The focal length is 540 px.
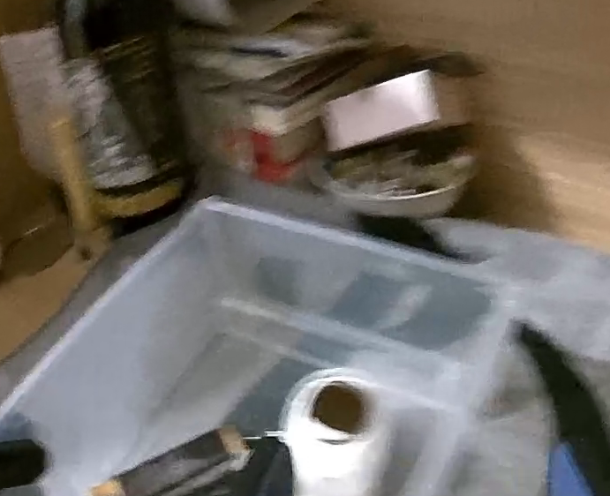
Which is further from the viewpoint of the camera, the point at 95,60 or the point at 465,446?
the point at 95,60

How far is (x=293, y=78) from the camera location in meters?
0.336

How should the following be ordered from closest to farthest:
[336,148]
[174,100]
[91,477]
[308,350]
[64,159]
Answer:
[91,477] → [308,350] → [174,100] → [336,148] → [64,159]

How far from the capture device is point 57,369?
0.675 feet

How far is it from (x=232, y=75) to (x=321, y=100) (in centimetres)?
6.3

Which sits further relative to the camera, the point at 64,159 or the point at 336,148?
the point at 64,159

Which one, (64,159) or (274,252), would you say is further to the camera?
(64,159)

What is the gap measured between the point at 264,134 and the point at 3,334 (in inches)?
9.22

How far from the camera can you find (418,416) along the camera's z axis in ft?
0.809

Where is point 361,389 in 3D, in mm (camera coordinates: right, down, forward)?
(22, 58, 218)

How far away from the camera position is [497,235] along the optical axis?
33.4cm

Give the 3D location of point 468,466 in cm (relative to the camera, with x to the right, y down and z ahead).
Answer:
(7.1, 9.7, 22.1)

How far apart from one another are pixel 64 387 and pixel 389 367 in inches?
6.14

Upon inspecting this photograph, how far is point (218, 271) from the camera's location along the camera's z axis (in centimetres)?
29.3

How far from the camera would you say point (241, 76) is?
33.0 cm

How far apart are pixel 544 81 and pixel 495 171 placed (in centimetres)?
8.1

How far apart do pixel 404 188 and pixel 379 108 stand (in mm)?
54

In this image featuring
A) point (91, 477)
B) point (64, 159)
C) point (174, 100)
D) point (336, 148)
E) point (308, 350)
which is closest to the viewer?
point (91, 477)

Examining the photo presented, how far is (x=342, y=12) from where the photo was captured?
397mm

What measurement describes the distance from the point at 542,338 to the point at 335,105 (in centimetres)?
19.7

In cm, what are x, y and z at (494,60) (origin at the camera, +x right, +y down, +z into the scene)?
(12.4, -13.2, 34.4)

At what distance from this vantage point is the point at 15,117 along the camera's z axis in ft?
1.428

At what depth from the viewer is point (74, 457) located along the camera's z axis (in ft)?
0.725
